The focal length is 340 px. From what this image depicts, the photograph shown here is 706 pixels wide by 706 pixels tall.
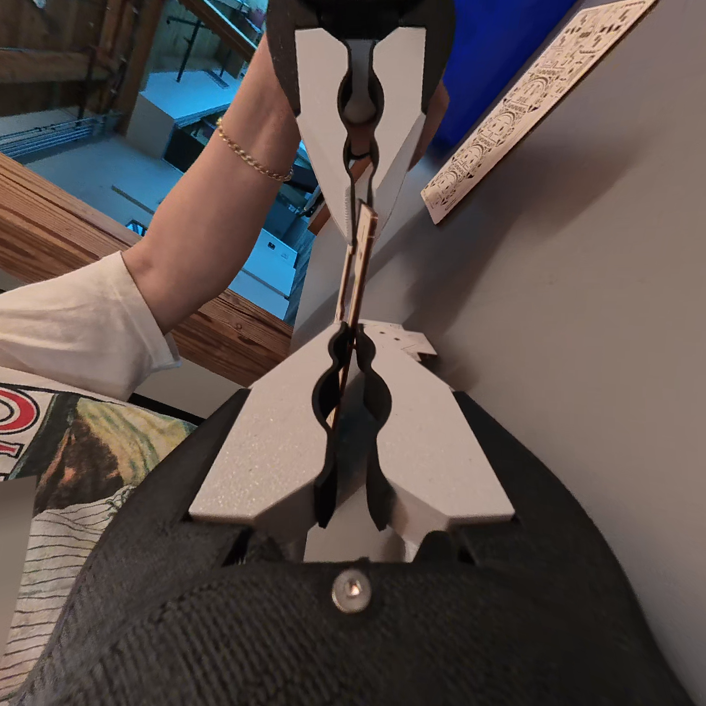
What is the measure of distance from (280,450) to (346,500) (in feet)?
0.443

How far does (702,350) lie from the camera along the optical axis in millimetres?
97

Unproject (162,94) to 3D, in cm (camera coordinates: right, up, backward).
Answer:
(-260.1, 351.2, -463.5)

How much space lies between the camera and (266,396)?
9.2 cm

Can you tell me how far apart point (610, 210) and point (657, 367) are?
82 millimetres

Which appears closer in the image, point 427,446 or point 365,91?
point 427,446

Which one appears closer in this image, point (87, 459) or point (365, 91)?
point (365, 91)

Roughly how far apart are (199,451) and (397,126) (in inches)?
6.55

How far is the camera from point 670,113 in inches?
5.83

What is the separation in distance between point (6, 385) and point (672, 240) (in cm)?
46.6

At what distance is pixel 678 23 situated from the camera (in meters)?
0.172

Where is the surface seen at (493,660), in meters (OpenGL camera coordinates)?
(0.018, -0.039, -0.043)

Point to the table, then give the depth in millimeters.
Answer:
(581, 345), 127 millimeters

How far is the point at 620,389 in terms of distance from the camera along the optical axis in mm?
109

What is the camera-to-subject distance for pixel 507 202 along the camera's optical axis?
0.703 feet

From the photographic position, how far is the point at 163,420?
1.192ft

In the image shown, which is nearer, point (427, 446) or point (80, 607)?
point (80, 607)

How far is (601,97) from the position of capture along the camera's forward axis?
19.2 centimetres
